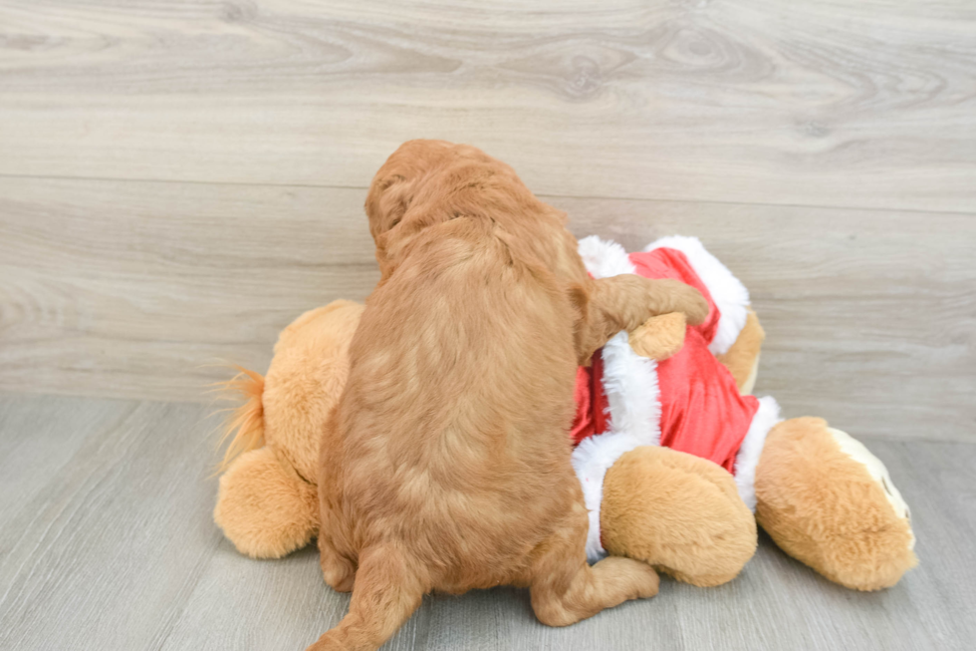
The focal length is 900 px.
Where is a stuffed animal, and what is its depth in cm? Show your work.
Location: (622, 437)
Edge pixels: (239, 412), (886, 472)
Size in the image = sqrt((886 - 239)^2 + (472 - 412)^2) = 650 px
Physical size ≈ 46.6 cm
Depth = focal length * physical size / size in the image = 900 * 46.6 / 650 = 64.5 cm
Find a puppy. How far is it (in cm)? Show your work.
Location: (468, 400)
Edge pixels: (452, 591), (492, 161)
Size in the image = sqrt((492 - 452)^2 + (591 - 161)^2) = 432 px
Physical size ≈ 26.3 cm
Depth = focal length * physical size / size in the image = 900 * 26.3 / 432 = 54.8 cm
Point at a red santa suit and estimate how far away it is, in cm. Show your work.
Location: (670, 383)
Edge pixels: (605, 553), (688, 239)
Size in the image = sqrt((688 - 605)^2 + (553 - 239)^2) = 325 px
Physical size ≈ 23.5 cm
Depth = focal length * physical size / size in the image = 900 * 23.5 / 325 = 65.1 cm
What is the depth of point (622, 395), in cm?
62.6
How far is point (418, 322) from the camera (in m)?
0.541
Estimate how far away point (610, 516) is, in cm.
62.1
